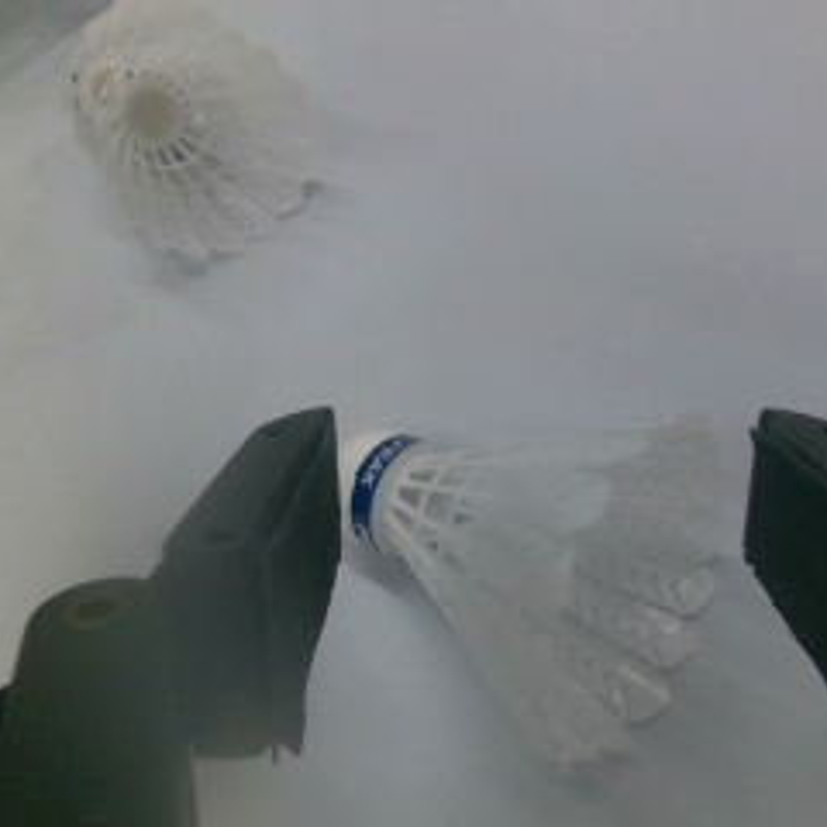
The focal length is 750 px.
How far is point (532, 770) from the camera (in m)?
0.139
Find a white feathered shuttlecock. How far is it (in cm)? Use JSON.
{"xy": [191, 167], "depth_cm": 25.1}
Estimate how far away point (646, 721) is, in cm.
14.1
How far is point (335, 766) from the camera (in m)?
0.145
